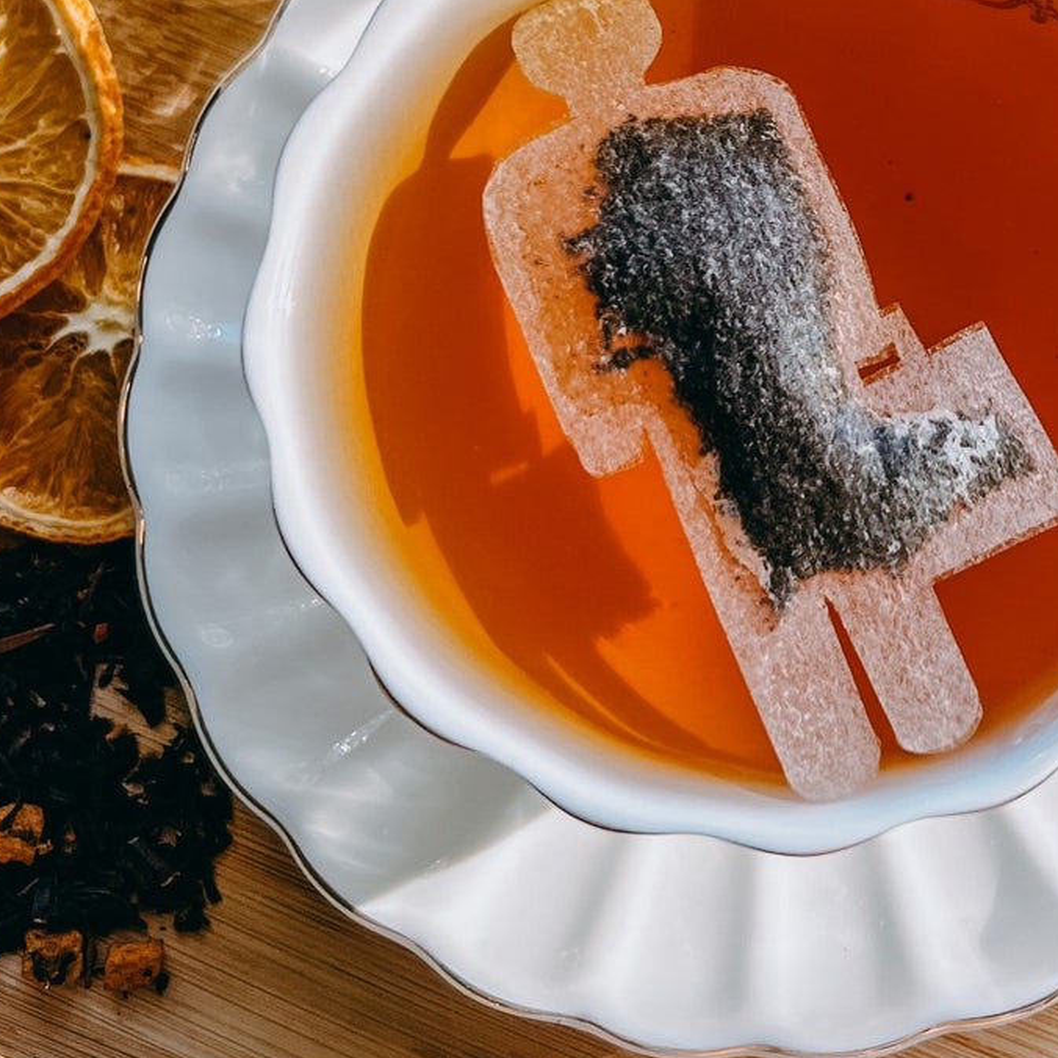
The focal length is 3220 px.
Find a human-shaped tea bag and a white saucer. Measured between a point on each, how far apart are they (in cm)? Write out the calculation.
Human-shaped tea bag: at (761, 382), depth ~ 34.3 cm
White saucer: at (705, 894), depth ~ 34.6 cm
Gap in the image plane ~ 5.5 cm
Depth gap = 34.6 - 34.3 = 0.3 cm
Total distance = sqrt(gap in the image plane**2 + depth gap**2) = sqrt(5.5**2 + 0.3**2) = 5.5 cm
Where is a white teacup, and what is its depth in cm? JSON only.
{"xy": [568, 750], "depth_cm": 31.5}
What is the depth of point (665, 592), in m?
0.341
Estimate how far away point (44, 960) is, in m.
0.369
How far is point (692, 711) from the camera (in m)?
0.335
